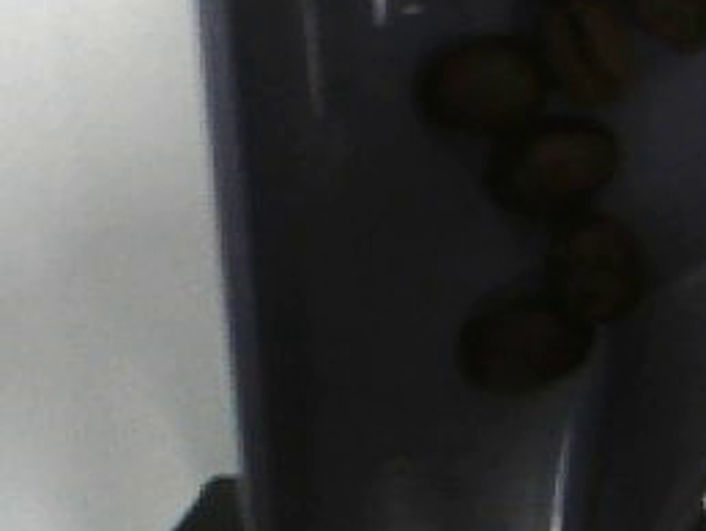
### I'd like the distance from the camera to the point at (x=376, y=395).
12.7 cm

### Of the point at (x=606, y=69) and the point at (x=42, y=354), which one is farther from the camera?
The point at (x=42, y=354)

### Does the gap between the lens and the point at (x=600, y=201) exceed 30 cm? True or false?
False

